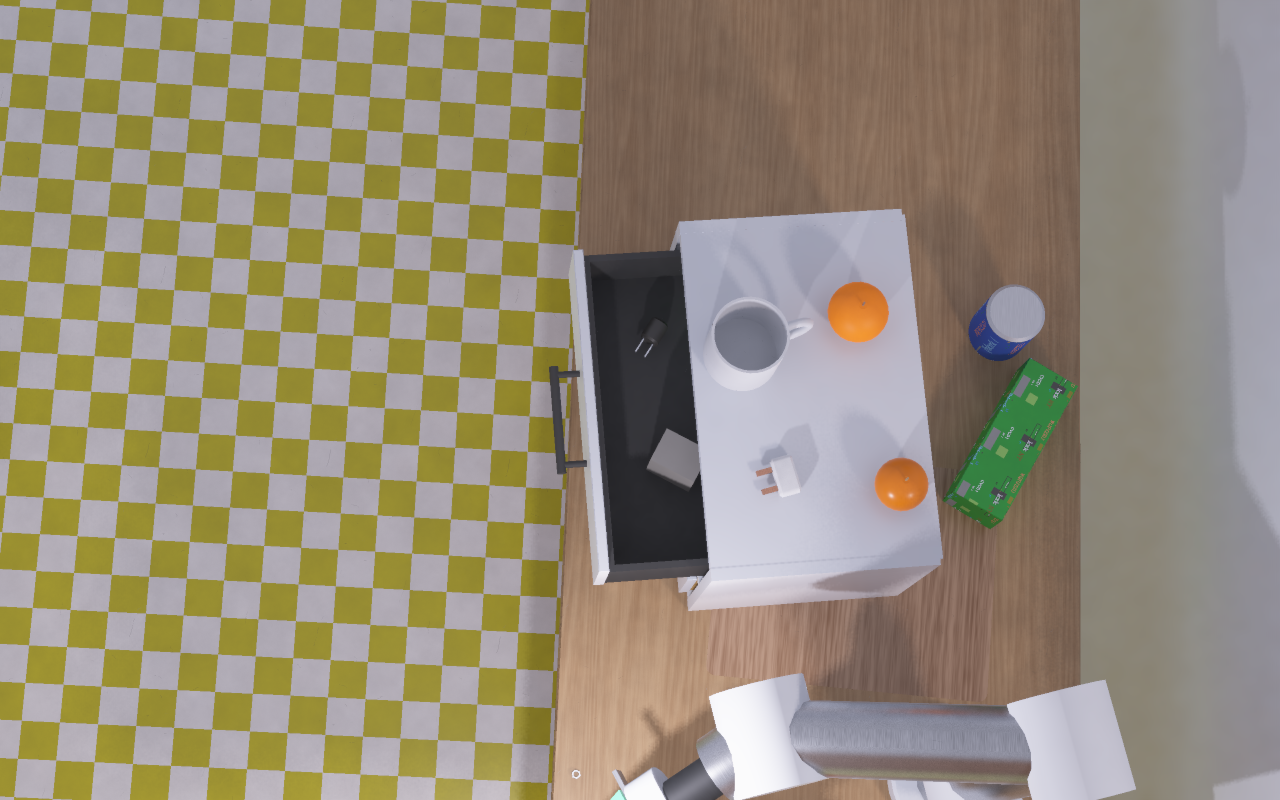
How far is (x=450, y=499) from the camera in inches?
139.51

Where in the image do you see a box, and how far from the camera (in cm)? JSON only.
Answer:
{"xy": [1010, 443], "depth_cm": 288.5}

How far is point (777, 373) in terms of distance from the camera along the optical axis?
8.784ft

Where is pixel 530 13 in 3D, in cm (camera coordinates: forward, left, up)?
(372.2, 17.5, 61.8)

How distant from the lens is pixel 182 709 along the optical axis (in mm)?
3445

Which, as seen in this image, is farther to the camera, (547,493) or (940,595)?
(547,493)

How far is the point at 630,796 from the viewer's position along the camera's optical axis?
2583 mm

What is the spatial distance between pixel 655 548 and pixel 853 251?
41.9 cm

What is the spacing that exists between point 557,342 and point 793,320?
1043 mm

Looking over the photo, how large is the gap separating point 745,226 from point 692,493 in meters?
0.323

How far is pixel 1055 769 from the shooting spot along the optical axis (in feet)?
7.886

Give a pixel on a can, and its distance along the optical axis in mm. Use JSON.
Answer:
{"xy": [1006, 322], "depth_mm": 2875}

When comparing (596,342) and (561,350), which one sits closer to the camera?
(596,342)

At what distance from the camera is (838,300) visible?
2.646 meters

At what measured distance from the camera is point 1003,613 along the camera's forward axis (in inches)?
114.51

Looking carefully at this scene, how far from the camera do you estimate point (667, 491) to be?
276.2cm

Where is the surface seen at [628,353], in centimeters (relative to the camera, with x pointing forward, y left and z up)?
(279.5, 1.4, 5.6)

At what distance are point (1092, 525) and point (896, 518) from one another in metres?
0.888

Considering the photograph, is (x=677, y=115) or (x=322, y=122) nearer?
(x=677, y=115)
